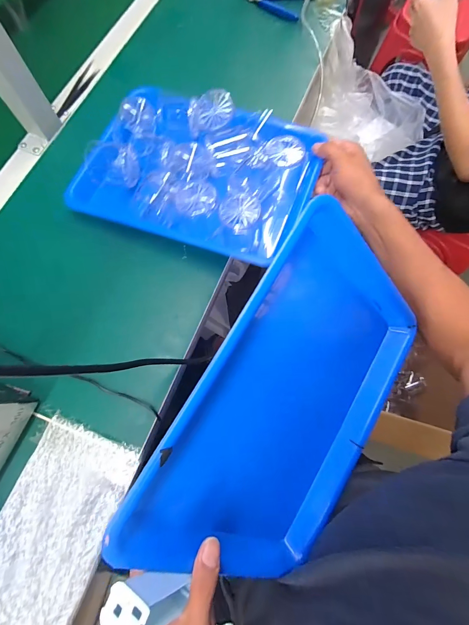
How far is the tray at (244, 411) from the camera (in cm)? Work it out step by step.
Edges: (345, 214), (121, 570)
Actual size ≈ 43.7 cm
Size in pixels = sqrt((345 - 121)^2 + (570 - 214)^2) = 421 px
Focal length ≈ 290 px
Distance = focal length * actual size / size in pixels = 290 * 43.7 / 421 = 30.1 cm
